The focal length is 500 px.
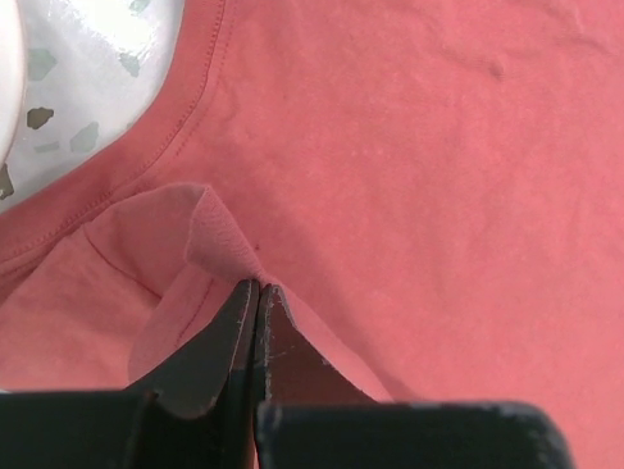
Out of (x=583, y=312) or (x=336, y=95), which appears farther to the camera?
(x=583, y=312)

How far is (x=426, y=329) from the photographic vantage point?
0.313m

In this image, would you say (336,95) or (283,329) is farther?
(336,95)

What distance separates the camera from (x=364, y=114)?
267 millimetres

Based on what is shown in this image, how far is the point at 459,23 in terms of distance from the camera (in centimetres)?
27.2

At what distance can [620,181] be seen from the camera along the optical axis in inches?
13.25

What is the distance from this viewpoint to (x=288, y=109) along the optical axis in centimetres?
25.2

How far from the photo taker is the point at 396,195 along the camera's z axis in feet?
0.933

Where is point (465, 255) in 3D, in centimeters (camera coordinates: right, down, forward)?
(9.3, 1.3, 30.9)

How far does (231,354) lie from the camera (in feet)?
0.298

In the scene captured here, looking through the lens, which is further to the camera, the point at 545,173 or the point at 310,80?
the point at 545,173

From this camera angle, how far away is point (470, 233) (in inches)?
12.08

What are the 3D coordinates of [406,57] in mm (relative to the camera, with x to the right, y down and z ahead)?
(51, -96, 267)

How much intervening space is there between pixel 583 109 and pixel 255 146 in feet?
0.686

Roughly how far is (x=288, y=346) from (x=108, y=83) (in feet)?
0.590

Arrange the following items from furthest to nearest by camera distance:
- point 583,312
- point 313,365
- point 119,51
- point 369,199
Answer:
point 583,312
point 369,199
point 119,51
point 313,365

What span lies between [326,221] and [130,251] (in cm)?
10.3

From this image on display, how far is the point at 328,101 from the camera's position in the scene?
0.259m

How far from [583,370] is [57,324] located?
1.134 ft

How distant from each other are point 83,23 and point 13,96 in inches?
3.75

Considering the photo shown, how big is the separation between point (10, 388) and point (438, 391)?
24.4 cm

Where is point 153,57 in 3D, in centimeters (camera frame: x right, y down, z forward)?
(-7.4, -8.3, 22.6)

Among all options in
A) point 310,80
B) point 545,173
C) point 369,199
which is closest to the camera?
point 310,80
